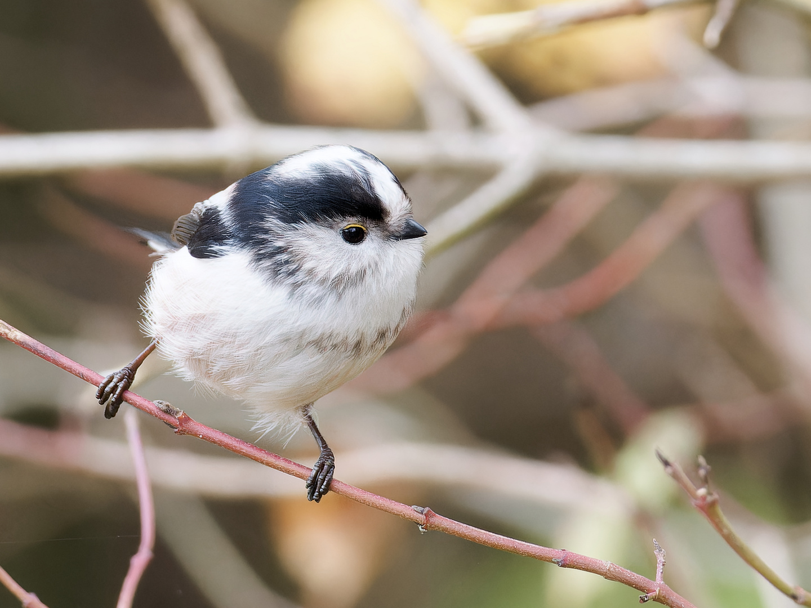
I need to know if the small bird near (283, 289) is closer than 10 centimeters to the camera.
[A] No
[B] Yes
[A]
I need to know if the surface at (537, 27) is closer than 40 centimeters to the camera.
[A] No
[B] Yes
[B]
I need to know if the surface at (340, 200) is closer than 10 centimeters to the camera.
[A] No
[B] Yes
[A]
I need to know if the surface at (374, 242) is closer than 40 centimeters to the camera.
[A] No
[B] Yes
[B]
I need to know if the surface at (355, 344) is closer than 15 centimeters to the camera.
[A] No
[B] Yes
[A]
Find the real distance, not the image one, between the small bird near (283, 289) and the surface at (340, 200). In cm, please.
1.9 centimeters
